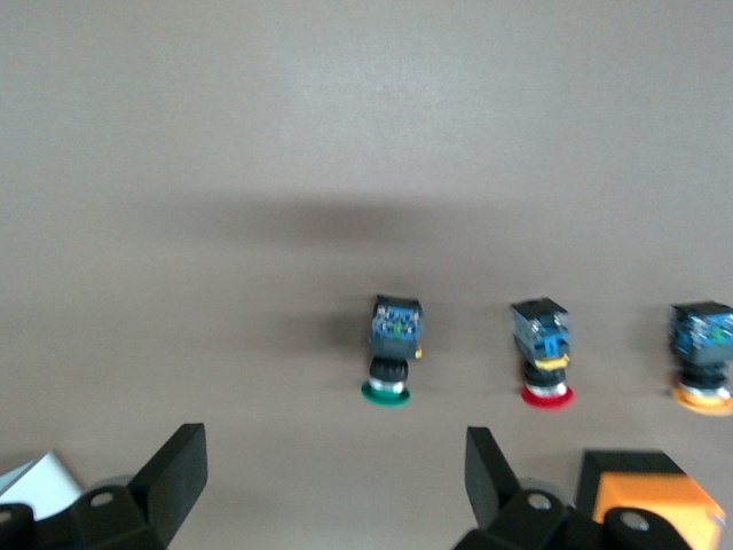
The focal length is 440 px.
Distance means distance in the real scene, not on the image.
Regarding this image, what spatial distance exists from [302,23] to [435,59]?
90mm

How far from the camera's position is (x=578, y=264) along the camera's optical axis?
33.0 cm

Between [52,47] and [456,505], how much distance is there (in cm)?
46.6

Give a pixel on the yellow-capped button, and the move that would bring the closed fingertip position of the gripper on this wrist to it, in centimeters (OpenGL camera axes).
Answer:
(700,364), offset (25.7, -0.6, -16.2)

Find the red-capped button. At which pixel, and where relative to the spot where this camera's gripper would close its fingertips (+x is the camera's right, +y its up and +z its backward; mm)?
[543, 353], offset (134, 5, -150)

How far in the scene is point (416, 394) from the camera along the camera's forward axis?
0.360 meters

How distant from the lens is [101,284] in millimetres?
333

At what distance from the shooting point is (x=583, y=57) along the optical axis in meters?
0.292

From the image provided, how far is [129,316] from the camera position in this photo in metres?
0.340

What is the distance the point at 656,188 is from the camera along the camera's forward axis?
1.034ft

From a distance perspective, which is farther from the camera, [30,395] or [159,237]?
[30,395]

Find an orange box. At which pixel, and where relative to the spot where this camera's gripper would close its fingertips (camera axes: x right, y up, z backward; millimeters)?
(643,493), offset (218, -104, -168)

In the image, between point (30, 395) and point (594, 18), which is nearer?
point (594, 18)

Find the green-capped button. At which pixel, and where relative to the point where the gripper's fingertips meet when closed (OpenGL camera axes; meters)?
[392, 348], offset (0.027, 0.008, -0.156)

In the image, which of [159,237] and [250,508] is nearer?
[159,237]

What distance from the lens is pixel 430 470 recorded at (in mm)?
380

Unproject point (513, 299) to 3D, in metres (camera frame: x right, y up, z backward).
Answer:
(0.110, -0.017, -0.338)

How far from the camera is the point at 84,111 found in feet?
0.985

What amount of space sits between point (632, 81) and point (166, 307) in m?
0.370

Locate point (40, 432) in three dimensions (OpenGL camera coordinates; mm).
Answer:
(-275, -131, -368)

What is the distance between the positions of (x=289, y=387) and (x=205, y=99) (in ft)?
0.732
